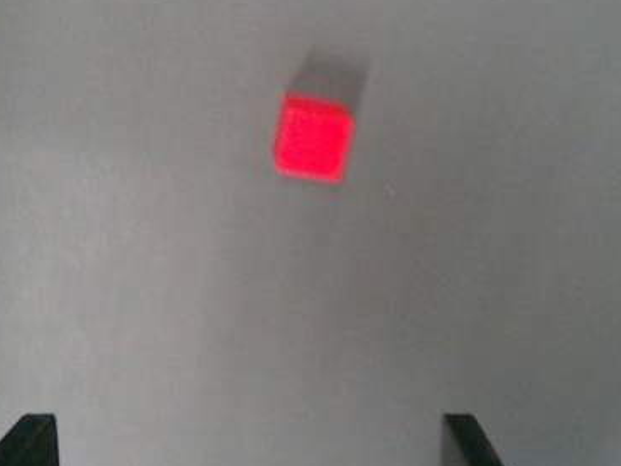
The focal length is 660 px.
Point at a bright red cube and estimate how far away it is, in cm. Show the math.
Pixel: (314, 134)
Edges: (305, 177), (321, 101)
Size in pixels = sqrt((321 - 305)**2 + (177 - 101)**2) = 78 px
Real size ~ 4.2 cm
Depth = focal length * real size / size in pixels = 660 * 4.2 / 78 = 35.5 cm
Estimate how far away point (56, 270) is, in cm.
39.9
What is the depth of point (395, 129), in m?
0.382
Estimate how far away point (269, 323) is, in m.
0.424
